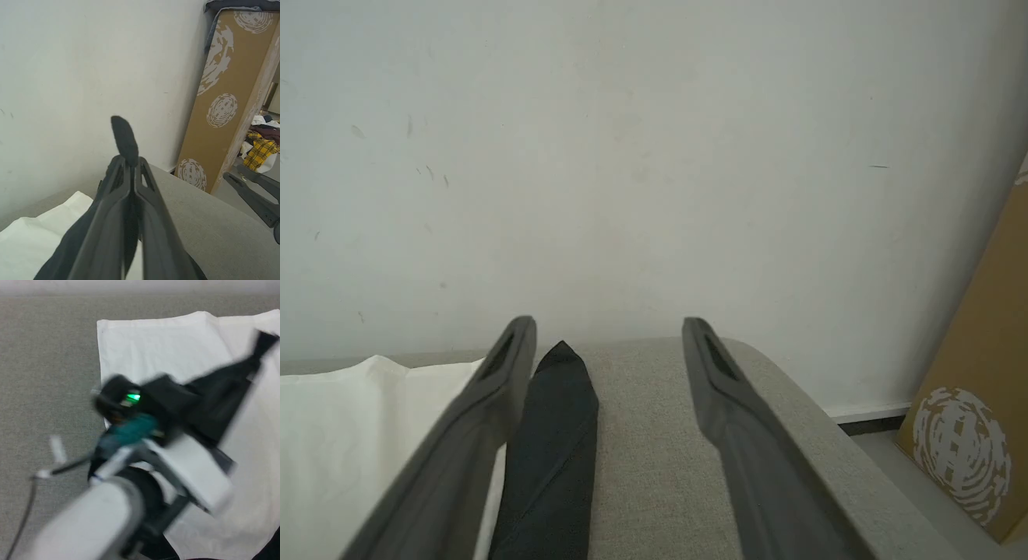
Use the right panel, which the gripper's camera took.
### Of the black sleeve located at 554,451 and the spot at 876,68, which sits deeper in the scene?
The spot at 876,68.

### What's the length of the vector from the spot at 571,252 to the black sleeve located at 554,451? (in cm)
32.3 centimeters.

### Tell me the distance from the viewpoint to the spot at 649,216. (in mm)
578 millimeters.

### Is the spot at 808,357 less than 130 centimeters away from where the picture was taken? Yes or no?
Yes.

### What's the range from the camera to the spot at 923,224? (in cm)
71.7 centimeters.

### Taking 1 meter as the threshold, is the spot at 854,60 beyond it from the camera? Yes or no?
No.

